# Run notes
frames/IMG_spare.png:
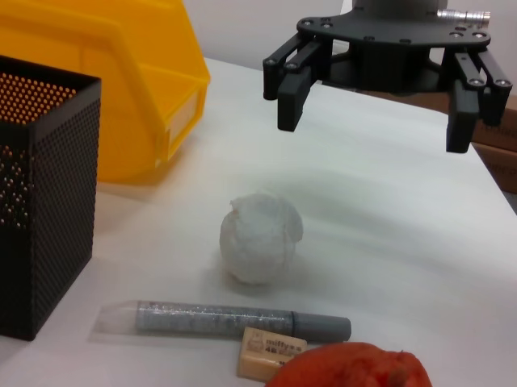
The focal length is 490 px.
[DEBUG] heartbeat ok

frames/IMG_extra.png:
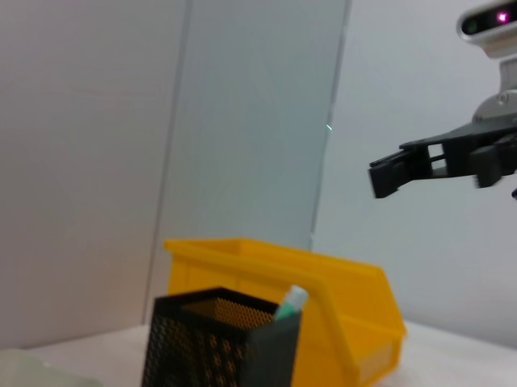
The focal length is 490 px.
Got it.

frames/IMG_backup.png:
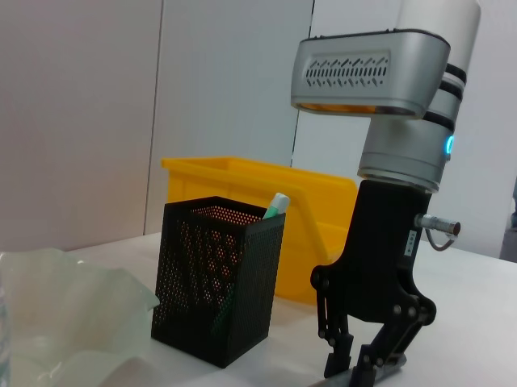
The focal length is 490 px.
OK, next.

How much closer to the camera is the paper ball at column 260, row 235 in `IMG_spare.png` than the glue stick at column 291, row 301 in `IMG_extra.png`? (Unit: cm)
4.8
